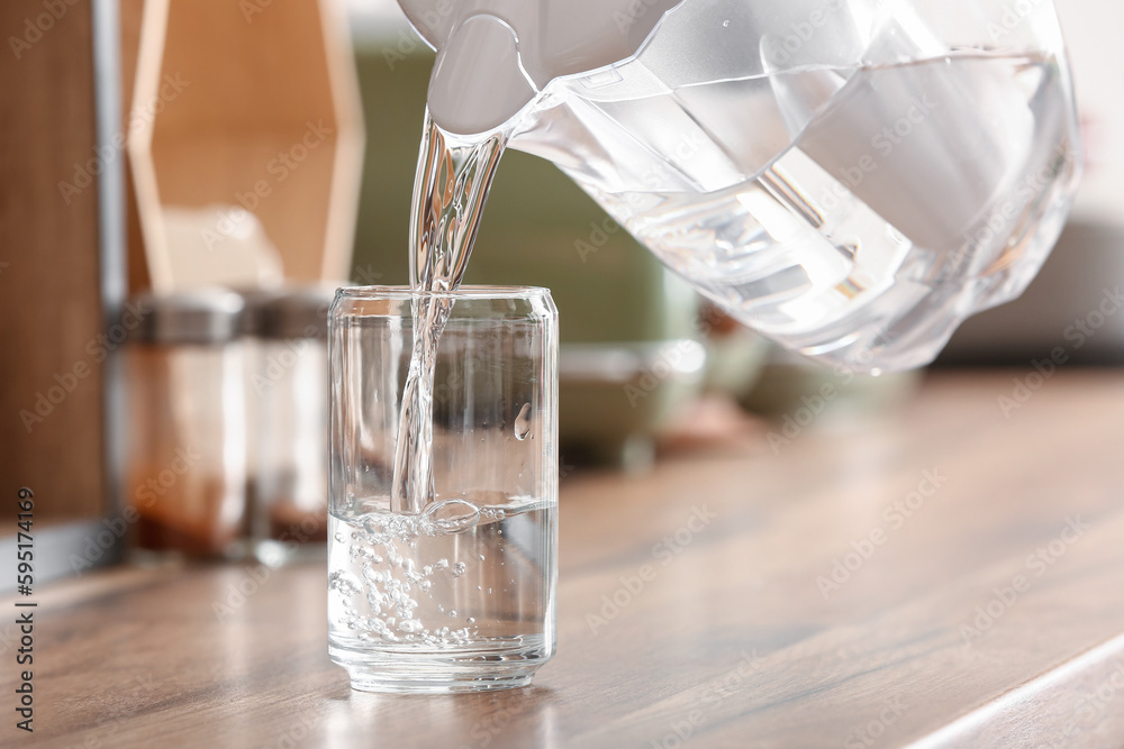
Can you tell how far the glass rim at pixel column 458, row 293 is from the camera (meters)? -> approximately 0.625 meters
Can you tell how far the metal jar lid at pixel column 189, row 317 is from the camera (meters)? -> approximately 0.841 meters
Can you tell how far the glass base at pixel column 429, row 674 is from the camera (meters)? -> approximately 0.622 meters
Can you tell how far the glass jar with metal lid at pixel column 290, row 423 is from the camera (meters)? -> approximately 0.868 meters
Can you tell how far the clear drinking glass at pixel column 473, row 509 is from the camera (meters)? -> approximately 0.622 meters
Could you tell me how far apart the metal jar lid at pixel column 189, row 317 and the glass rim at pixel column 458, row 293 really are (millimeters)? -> approximately 249 millimeters
